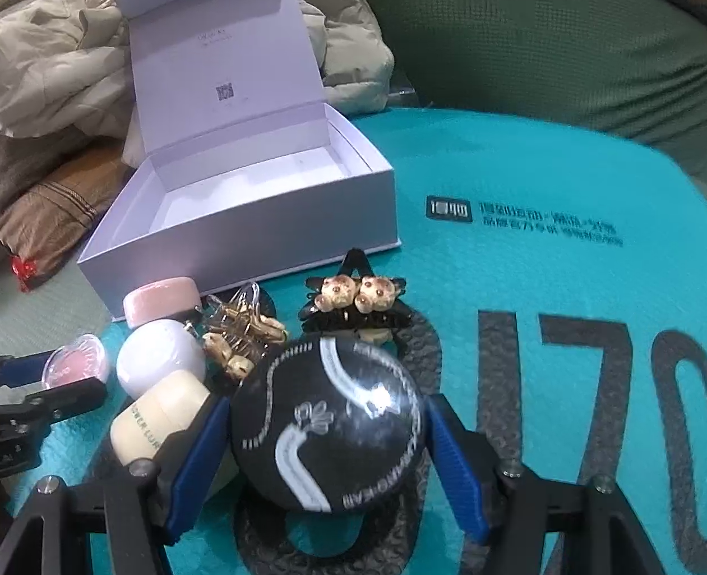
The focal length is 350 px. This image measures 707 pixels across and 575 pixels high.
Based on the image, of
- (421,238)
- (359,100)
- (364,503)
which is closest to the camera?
(364,503)

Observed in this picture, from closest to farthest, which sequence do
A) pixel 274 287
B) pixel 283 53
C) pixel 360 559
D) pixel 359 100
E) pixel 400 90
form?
pixel 360 559, pixel 274 287, pixel 283 53, pixel 359 100, pixel 400 90

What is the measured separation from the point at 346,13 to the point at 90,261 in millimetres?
524

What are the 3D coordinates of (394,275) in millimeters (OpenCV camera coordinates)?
(27, -8, 226)

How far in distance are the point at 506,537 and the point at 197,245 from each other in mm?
210

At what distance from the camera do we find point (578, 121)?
447mm

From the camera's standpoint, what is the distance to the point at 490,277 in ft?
0.716

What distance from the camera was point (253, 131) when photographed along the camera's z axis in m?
0.357

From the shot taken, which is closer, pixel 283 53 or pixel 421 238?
pixel 421 238

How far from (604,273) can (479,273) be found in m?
0.107

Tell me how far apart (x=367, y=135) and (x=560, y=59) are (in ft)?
1.202

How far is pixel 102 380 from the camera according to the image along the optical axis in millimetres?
158

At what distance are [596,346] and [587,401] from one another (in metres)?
0.040

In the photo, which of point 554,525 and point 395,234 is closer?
point 554,525

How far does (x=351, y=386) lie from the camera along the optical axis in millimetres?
107

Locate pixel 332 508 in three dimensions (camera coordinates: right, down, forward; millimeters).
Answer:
(-5, 65, 87)

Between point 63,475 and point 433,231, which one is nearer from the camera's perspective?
point 63,475

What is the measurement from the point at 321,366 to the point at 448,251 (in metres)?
0.159

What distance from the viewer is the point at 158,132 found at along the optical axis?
0.329 metres

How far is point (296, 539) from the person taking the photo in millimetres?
116

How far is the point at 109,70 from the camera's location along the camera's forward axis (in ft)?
0.969

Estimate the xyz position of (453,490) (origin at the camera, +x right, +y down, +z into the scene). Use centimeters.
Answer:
(2.9, 5.5, 8.0)

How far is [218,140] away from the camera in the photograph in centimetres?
35.1
